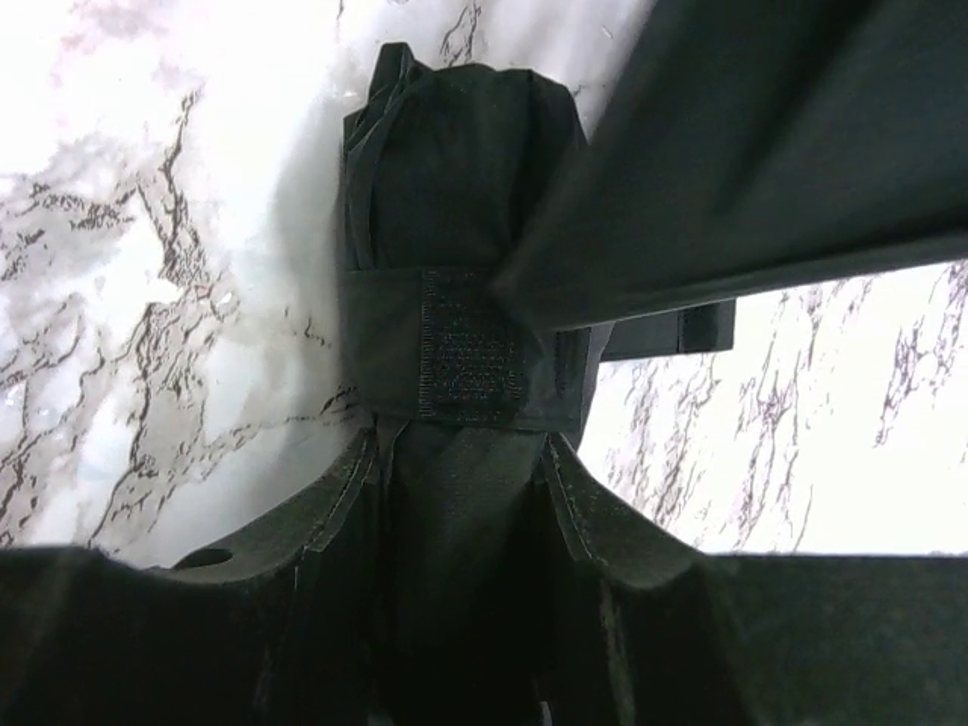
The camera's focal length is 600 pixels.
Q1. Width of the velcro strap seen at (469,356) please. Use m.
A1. approximately 0.029 meters

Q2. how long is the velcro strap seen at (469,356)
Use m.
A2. approximately 0.051 meters

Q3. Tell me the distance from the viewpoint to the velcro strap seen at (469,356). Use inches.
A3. approximately 4.4 inches

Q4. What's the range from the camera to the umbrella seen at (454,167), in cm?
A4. approximately 10.7 centimeters

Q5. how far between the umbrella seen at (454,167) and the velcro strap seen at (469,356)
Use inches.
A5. approximately 1.4 inches

